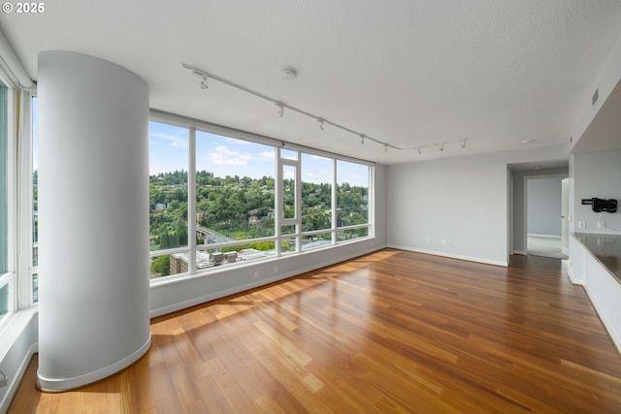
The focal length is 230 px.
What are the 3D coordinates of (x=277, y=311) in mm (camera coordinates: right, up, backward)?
(-441, -1380, -3033)

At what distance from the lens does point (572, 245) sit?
418 centimetres

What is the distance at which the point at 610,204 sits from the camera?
11.6 ft

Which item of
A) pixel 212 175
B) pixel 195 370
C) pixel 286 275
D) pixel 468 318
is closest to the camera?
pixel 195 370

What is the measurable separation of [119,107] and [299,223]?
3.31 m

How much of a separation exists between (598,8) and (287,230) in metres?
4.22

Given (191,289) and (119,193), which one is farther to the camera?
(191,289)

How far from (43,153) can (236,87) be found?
5.36ft

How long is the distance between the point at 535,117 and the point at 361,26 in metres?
3.11

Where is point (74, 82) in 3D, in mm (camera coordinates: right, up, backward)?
(-1850, 973, -1804)

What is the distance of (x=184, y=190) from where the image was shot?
3309 mm

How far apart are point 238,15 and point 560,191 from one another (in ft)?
40.8

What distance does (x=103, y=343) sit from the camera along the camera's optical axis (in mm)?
1906

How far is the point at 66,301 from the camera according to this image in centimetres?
180

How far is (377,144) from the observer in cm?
464

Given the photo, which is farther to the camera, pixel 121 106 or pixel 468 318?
pixel 468 318

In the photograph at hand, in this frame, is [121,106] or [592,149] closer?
[121,106]

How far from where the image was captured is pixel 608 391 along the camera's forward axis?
1.75 meters

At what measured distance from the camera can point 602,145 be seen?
3311 millimetres

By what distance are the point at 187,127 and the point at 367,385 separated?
3.66 metres

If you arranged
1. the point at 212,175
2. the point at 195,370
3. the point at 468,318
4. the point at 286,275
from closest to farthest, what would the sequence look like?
1. the point at 195,370
2. the point at 468,318
3. the point at 212,175
4. the point at 286,275

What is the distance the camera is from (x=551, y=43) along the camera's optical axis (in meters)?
1.64

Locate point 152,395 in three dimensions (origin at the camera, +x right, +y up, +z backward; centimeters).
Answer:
(-119, -142, -174)
